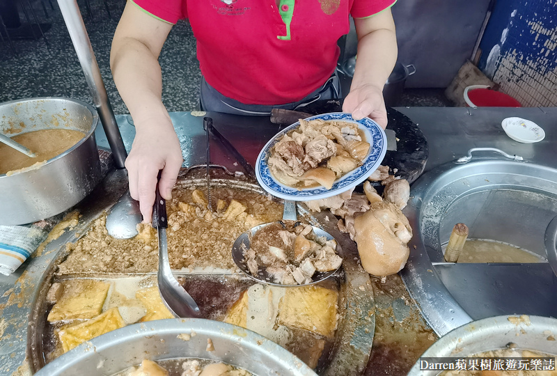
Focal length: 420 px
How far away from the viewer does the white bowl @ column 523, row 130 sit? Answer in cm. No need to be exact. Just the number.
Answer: 90
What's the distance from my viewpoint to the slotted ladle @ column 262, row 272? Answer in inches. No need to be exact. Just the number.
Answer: 24
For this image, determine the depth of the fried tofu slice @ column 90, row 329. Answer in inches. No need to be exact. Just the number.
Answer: 22
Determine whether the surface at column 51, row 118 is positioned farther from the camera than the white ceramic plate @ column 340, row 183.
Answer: yes
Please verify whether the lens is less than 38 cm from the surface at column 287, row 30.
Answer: no
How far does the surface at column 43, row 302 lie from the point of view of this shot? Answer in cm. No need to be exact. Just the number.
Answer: 60
